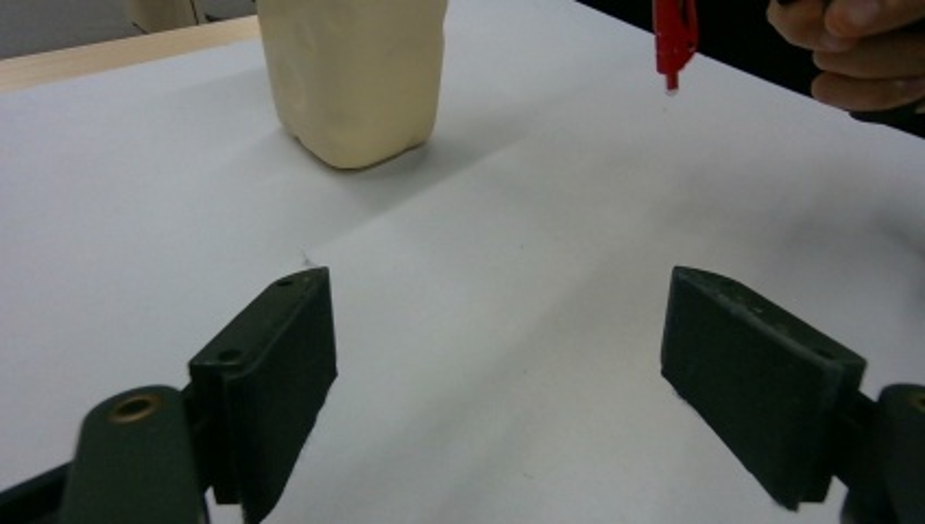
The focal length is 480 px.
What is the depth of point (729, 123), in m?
0.41
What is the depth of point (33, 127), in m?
0.28
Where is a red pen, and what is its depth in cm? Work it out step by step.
Position in the image: (679, 33)
Edges: (657, 46), (697, 46)
Apparent span = 697 − 657 = 40 px
True span ≈ 1.6 cm
Depth = focal length × true span ÷ apparent span = 480 × 1.6 ÷ 40 = 19.2 cm
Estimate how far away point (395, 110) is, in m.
0.27
